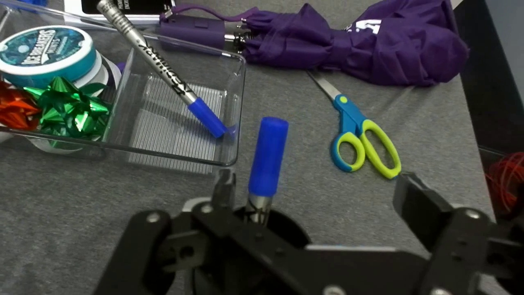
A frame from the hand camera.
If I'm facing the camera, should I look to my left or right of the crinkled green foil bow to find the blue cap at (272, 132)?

left

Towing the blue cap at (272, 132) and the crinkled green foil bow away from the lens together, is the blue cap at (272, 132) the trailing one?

yes

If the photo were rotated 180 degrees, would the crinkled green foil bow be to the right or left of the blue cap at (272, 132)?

right

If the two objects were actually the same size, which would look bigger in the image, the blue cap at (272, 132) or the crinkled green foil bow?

the blue cap

